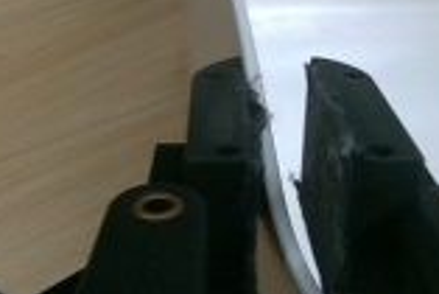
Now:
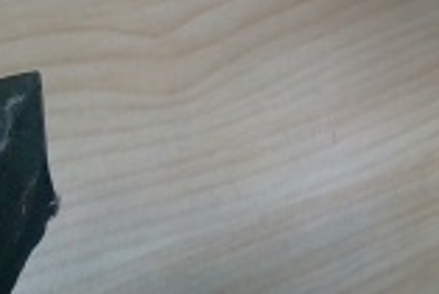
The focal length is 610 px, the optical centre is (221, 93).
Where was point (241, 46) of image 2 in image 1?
out of view
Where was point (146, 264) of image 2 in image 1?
out of view
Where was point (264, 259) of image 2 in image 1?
out of view
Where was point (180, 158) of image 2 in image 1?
out of view
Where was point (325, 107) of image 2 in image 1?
out of view
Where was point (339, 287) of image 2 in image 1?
out of view
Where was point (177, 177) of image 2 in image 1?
out of view
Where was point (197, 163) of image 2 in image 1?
out of view
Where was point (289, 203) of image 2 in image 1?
out of view
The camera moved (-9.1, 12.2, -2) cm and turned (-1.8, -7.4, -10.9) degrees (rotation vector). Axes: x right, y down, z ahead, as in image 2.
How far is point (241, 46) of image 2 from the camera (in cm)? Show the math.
In image 1: out of view, so can't triangulate
Depth by eye ~ 20.3 cm
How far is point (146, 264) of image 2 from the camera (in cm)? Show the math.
In image 1: out of view, so can't triangulate
Depth by eye ~ 15.2 cm
